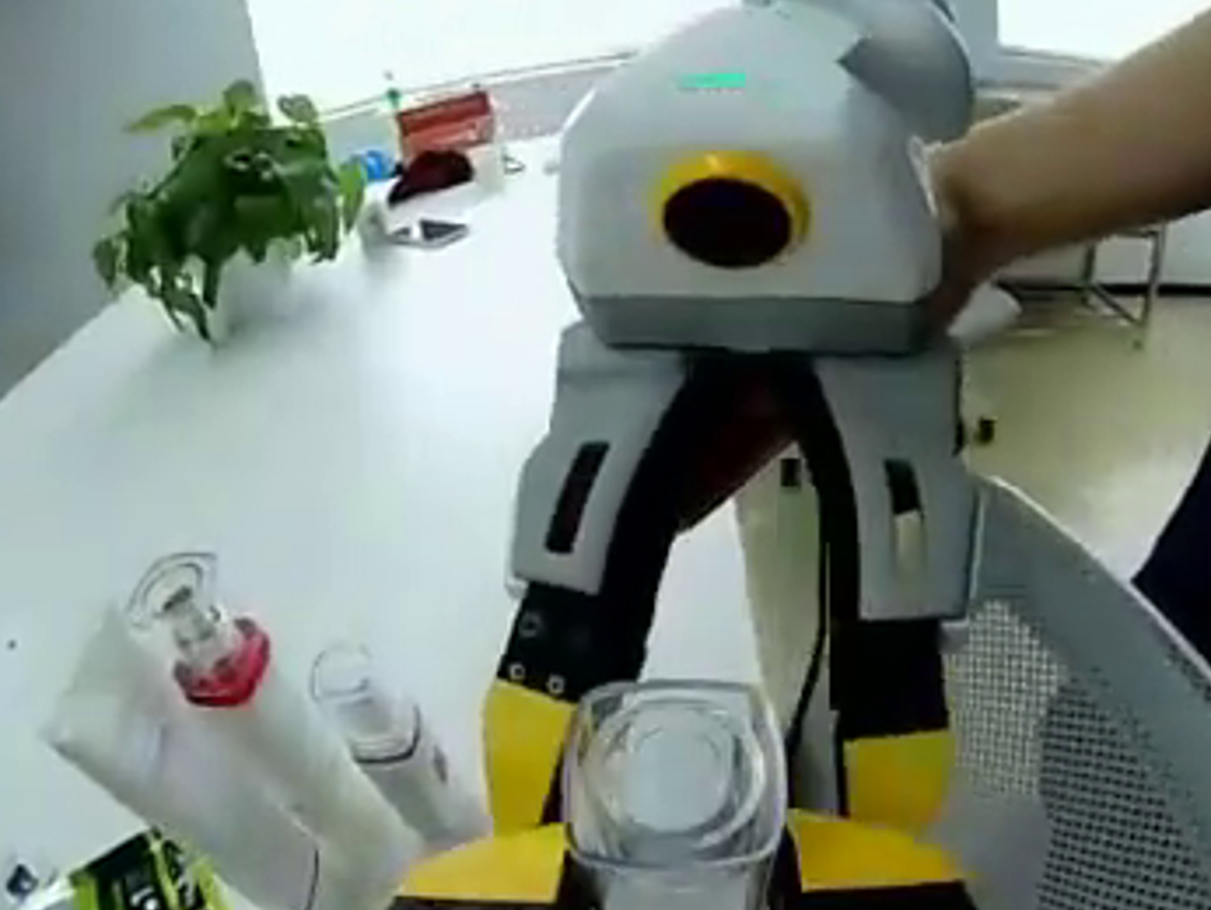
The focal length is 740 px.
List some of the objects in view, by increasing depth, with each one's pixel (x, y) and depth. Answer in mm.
- white bottle: [225, 670]; 246 mm
- white bottle: [386, 736]; 261 mm
- green potted plant: [246, 190]; 777 mm
- red box: [467, 120]; 1471 mm

